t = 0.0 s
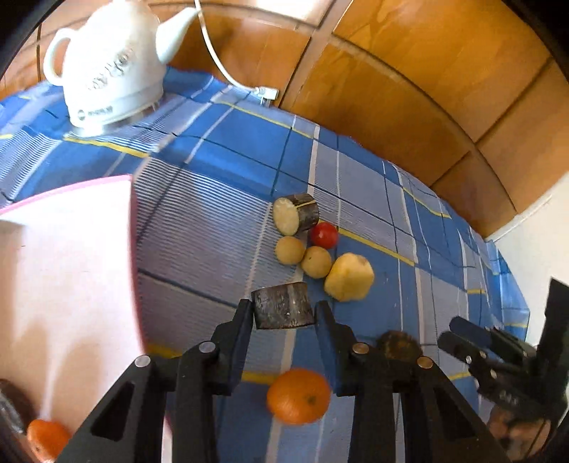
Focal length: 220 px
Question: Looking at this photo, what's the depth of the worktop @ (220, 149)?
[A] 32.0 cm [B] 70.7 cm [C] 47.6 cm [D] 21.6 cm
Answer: [D]

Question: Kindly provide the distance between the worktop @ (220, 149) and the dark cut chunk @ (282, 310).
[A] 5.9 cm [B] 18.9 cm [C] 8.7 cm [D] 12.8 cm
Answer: [B]

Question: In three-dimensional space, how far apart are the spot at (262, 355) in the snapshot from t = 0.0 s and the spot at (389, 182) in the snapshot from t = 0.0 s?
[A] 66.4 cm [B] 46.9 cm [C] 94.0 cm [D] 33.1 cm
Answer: [D]

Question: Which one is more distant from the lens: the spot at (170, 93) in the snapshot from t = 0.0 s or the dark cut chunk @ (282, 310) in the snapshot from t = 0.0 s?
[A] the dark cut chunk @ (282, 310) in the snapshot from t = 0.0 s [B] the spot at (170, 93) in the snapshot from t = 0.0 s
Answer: [B]

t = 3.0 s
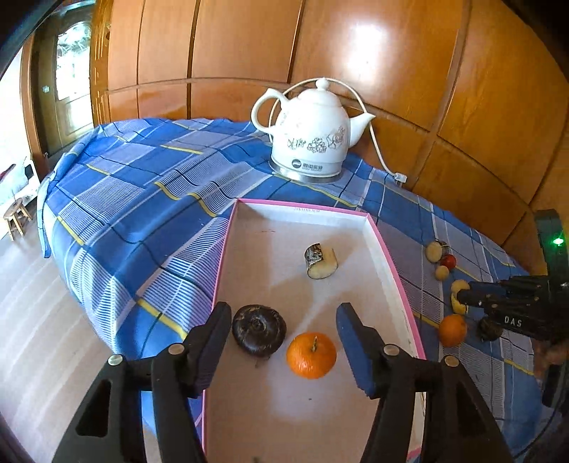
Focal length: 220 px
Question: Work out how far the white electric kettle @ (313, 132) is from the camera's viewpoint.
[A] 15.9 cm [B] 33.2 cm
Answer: [B]

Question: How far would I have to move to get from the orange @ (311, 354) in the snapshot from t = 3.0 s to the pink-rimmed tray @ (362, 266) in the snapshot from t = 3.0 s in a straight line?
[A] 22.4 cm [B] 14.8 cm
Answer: [B]

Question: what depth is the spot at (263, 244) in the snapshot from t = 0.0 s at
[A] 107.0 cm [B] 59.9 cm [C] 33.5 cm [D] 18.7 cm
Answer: [D]

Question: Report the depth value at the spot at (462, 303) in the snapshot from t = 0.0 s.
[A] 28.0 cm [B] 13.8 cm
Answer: [A]

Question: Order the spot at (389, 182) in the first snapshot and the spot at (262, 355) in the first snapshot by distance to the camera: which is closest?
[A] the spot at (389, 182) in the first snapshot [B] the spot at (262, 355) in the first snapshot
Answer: [B]

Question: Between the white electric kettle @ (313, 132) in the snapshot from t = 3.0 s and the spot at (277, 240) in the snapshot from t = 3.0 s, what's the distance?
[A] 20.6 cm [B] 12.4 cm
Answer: [A]

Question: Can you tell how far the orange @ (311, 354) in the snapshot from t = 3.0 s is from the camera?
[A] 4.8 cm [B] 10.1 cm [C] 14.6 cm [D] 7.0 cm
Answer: [C]

